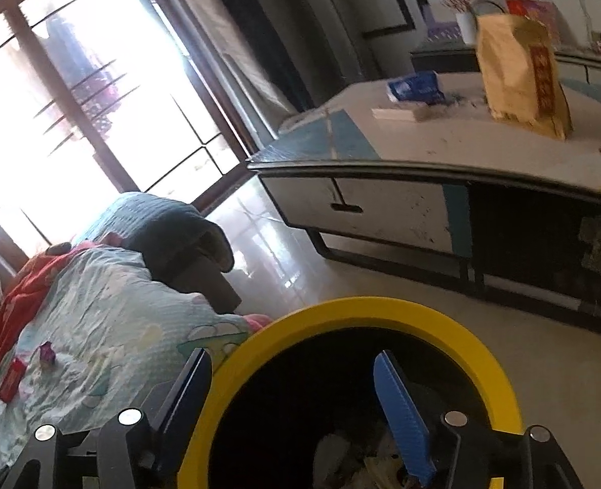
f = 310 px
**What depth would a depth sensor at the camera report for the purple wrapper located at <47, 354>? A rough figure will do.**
around 314 millimetres

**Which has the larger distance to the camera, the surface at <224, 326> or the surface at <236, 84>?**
the surface at <236, 84>

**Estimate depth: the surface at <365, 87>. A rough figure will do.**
around 1133 millimetres

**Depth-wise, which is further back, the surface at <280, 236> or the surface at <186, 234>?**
the surface at <280, 236>

